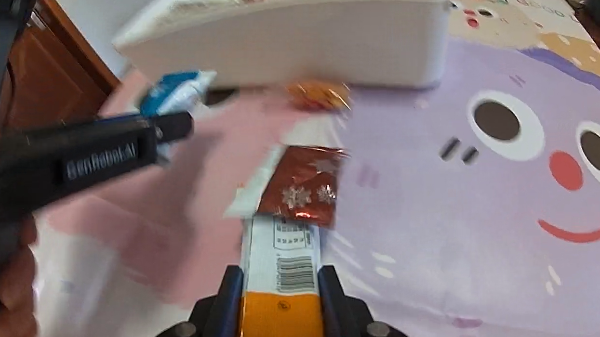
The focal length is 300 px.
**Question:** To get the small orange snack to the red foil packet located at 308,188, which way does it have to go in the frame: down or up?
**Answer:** Down.

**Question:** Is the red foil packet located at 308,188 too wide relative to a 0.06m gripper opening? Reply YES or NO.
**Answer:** NO.

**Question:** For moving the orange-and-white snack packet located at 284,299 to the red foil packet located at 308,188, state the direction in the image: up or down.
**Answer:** Up.

